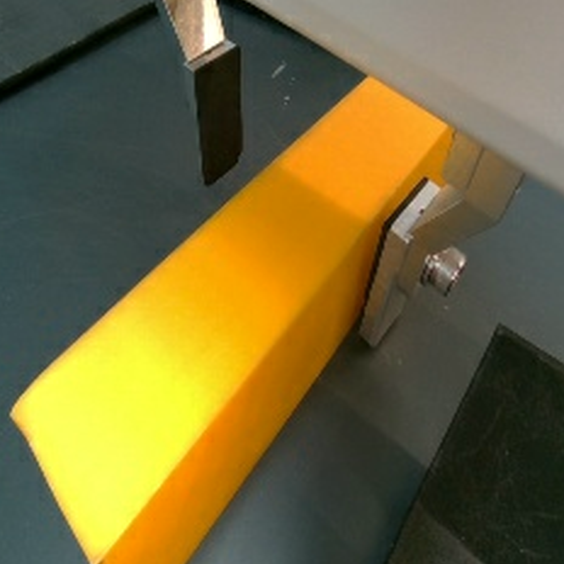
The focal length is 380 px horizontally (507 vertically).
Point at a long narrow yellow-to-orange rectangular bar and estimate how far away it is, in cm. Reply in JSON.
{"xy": [149, 424], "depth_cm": 8.0}
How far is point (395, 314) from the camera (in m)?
0.128
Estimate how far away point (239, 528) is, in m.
0.105
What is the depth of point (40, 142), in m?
0.205
